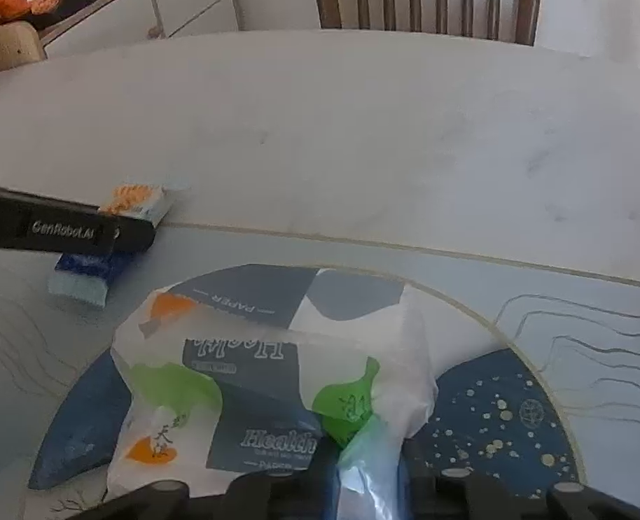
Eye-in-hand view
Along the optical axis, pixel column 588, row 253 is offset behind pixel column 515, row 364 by four centimetres.
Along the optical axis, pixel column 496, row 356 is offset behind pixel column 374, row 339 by eight centimetres.
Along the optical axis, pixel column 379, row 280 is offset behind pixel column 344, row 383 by three centimetres.
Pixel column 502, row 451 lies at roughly nineteen centimetres from the camera.
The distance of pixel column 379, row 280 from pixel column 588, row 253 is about sixteen centimetres.
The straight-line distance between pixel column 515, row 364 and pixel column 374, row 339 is ten centimetres.
